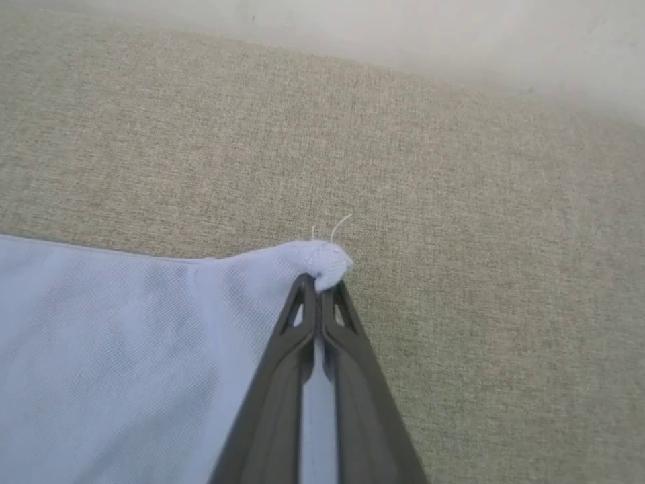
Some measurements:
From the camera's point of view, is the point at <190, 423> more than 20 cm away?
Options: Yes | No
No
